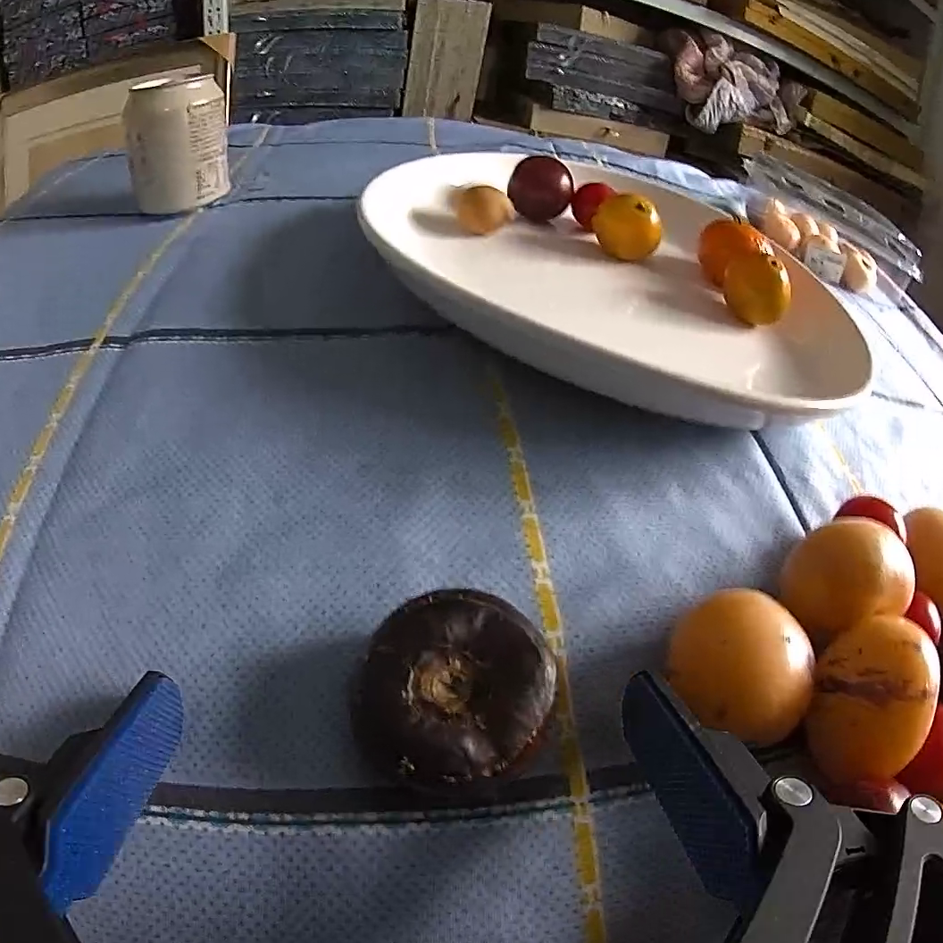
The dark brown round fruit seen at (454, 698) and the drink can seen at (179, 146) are 327 millimeters apart.
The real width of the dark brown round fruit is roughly 37 millimeters.
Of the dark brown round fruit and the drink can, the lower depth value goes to the dark brown round fruit.
